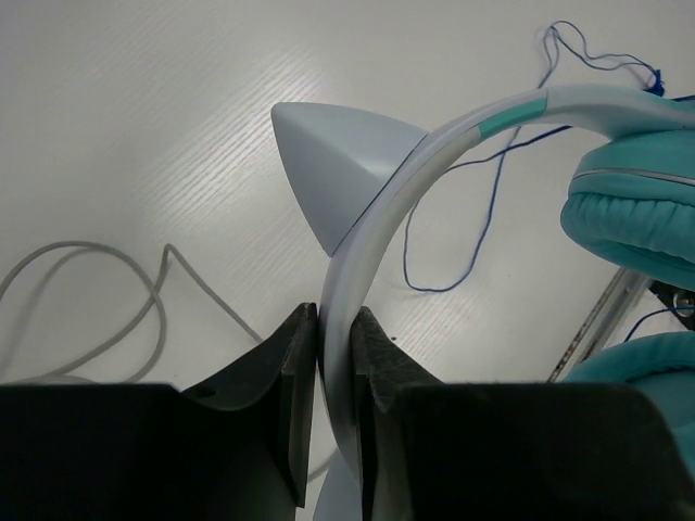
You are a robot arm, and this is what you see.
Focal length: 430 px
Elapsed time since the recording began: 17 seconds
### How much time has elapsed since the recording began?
A total of 17 seconds has elapsed since the recording began.

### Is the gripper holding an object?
Yes, it is.

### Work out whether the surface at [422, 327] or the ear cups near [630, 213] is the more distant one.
the surface at [422, 327]

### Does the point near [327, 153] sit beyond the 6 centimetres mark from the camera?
yes

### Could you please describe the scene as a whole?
A dark gripper at the bottom of the view grasps the white headband of a pair of headphones with teal cushions and a pointed, ear-shaped attachment. Beneath it is a pale surface on which a looped grey cable lies to the left and a thin blue strand lies to the right. A metallic edge is visible near the right side of the surface.

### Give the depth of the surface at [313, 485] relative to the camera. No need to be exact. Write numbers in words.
thirty-four centimetres

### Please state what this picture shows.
The picture shows a dark two-fingered gripper holding a pair of white and teal headphones by the headband above a pale surface.

